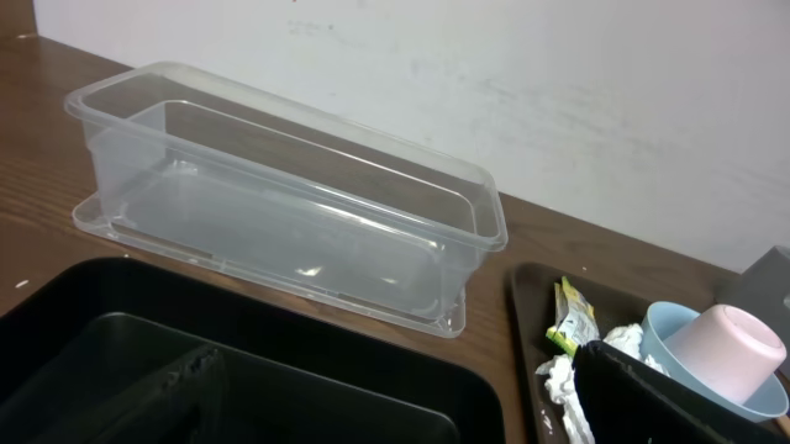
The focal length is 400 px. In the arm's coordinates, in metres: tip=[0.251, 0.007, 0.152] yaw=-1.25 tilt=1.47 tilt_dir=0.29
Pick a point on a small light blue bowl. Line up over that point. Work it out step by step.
Small light blue bowl: pixel (763, 407)
Spot straight below the gripper: below the image
Gap right in the image ≈ 0.351 m
Gap up in the image ≈ 0.130 m
Image right, in the arm's axes = (cos(yaw), sin(yaw)) = (cos(-1.25), sin(-1.25)) = (0.315, -0.949)
Image up, in the arm's axes = (-sin(yaw), cos(yaw)) = (0.949, 0.315)
Move = gap right × image right + gap up × image up = 0.351 × (0.315, -0.949) + 0.130 × (0.949, 0.315) = (0.234, -0.292) m
New position = tip + move = (0.251, 0.007) + (0.234, -0.292) = (0.485, -0.285) m
Length of the move = √(0.234² + (-0.292)²) = 0.374 m
Lined up before the move (within 0.02 m)? 0.374 ≥ 0.02, so no
